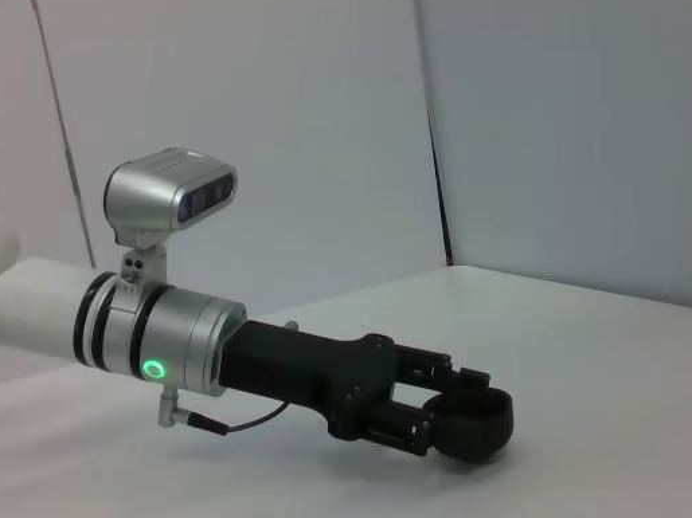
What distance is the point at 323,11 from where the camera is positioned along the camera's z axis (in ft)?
2.916

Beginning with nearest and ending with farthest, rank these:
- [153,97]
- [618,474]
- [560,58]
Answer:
[618,474]
[560,58]
[153,97]

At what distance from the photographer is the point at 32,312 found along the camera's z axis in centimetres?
46.2

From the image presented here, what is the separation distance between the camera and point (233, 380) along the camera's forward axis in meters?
0.459

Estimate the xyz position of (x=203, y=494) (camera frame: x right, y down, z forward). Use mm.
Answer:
(-81, 135, 473)

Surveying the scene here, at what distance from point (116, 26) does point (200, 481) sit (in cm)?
49.7

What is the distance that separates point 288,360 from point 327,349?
0.022 m

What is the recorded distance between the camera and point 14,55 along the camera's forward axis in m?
0.775

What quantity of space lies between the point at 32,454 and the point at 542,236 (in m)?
0.516

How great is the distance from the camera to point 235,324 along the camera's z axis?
466 millimetres

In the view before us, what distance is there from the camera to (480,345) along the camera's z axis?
0.669 m

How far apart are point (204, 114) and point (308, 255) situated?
0.631 ft

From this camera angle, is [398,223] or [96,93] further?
[398,223]

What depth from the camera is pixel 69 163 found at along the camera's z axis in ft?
2.654

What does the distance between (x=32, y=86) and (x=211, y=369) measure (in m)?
0.460

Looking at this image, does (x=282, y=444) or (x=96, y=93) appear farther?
(x=96, y=93)

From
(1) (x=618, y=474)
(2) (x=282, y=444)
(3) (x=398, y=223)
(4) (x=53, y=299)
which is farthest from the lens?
(3) (x=398, y=223)

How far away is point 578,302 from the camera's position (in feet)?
2.447

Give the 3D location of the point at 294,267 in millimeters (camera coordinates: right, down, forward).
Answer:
(-57, 10, 915)

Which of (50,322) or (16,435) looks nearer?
(50,322)

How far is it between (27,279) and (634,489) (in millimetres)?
345

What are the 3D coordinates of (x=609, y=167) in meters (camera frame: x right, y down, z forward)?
(0.235, -0.082, 0.722)

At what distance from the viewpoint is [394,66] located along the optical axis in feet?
3.057
